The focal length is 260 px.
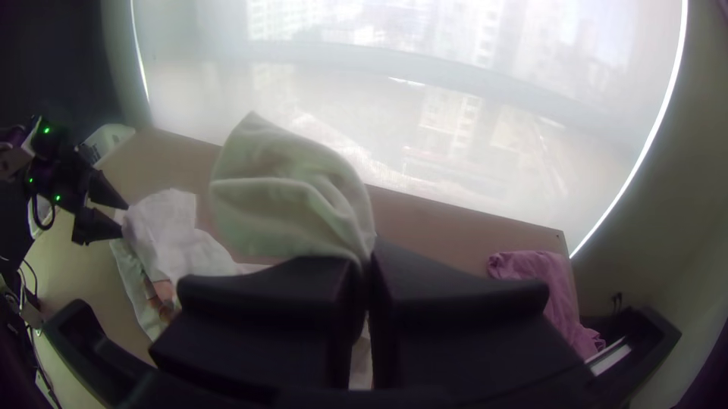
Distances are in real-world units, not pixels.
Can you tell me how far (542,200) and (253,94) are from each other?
89.9cm

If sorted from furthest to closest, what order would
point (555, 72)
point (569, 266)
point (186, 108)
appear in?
point (186, 108), point (555, 72), point (569, 266)

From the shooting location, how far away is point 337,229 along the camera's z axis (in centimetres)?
7.9

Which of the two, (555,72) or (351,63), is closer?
(555,72)

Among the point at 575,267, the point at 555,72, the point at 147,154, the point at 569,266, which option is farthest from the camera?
the point at 575,267

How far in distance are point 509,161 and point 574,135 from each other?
0.188m

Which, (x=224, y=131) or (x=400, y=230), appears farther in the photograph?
(x=224, y=131)

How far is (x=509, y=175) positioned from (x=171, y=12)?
1.218 metres

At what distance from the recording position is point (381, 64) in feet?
1.821

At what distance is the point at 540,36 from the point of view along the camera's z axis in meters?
0.387

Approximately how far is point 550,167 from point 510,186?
123 millimetres

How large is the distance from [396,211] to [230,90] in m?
0.657

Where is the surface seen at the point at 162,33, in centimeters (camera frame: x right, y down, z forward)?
(-77.5, -53.8, 66.1)

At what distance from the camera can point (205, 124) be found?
867mm

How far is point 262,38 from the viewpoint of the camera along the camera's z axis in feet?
1.955

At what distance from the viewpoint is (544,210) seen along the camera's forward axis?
62.0 cm

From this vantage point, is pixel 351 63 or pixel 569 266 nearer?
pixel 569 266

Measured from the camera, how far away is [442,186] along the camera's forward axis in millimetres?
695

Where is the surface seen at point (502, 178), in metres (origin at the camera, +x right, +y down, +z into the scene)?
(0.359, 0.012, 0.614)

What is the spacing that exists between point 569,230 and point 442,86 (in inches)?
24.12

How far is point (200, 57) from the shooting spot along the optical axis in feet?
2.252

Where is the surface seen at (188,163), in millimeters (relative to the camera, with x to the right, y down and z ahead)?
(-414, -23, 511)

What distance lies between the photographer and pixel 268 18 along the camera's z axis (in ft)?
1.821
